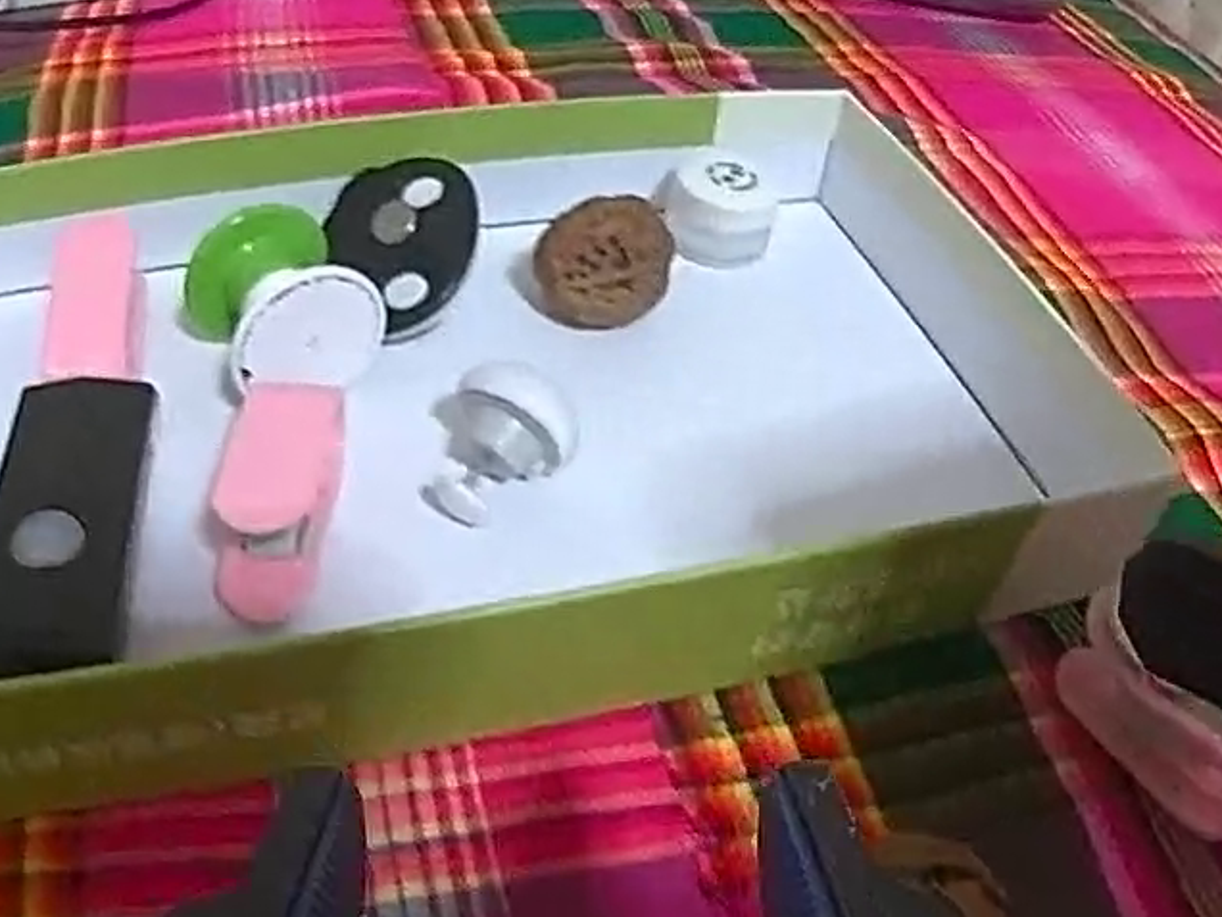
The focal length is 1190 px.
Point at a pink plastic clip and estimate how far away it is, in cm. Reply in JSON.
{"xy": [287, 441], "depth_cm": 20.4}
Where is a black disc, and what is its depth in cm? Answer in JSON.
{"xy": [404, 223], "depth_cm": 24.8}
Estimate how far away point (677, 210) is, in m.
0.282
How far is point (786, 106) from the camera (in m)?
0.289
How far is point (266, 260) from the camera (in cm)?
23.4
